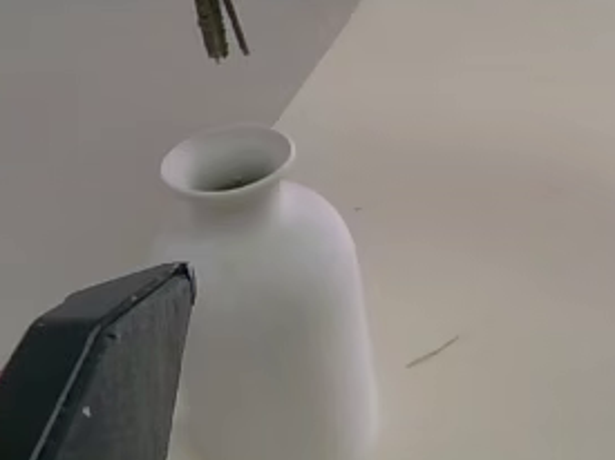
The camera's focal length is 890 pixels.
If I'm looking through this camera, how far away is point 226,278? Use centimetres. The distance from the camera to point 226,278 is 29.6 centimetres.
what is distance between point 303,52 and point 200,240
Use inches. A straight line from point 303,52 to point 200,240 would be 17.5 inches long.
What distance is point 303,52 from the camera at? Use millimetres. Relative to the camera, point 303,52 sits at a depth of 715 millimetres.
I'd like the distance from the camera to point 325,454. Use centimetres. Measured from the camera, point 325,454 is 34.6 centimetres away.
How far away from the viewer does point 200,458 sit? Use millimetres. The distance between the lens and point 200,458 is 381 millimetres.
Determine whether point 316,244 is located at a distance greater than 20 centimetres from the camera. Yes.
